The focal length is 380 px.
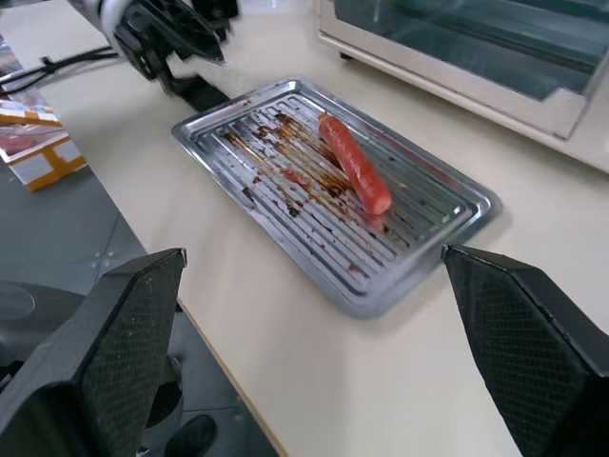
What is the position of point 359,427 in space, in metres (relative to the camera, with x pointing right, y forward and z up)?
(0.030, 0.184, -0.099)

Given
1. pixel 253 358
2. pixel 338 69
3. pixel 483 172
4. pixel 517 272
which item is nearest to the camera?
pixel 517 272

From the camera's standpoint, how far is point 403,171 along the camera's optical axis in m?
0.301

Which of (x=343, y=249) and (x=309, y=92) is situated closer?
(x=343, y=249)

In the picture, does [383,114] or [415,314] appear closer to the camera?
[415,314]

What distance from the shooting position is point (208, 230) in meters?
0.283

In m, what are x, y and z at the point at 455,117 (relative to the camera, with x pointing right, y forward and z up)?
(0.151, 0.361, 0.107)

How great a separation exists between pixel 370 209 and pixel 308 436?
5.80 inches

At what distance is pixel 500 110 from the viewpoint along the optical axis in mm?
296

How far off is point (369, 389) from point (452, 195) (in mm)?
156

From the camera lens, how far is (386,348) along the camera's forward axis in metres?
0.209

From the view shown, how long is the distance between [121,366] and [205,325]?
17.2 cm

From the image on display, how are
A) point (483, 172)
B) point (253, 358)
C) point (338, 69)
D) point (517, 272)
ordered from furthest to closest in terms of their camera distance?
1. point (338, 69)
2. point (483, 172)
3. point (253, 358)
4. point (517, 272)

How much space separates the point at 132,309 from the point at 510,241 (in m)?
0.251

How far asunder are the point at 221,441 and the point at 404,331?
2.592 ft

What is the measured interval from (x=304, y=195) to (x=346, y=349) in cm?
12.6

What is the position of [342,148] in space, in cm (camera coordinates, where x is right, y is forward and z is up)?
(3.4, 29.9, 6.3)

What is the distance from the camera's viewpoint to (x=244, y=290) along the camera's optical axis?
24.5 cm

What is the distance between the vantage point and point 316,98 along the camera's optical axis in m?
0.386

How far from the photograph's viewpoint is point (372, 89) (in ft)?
1.322

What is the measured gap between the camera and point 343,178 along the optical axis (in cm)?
29.9

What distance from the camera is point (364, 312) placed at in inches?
8.82
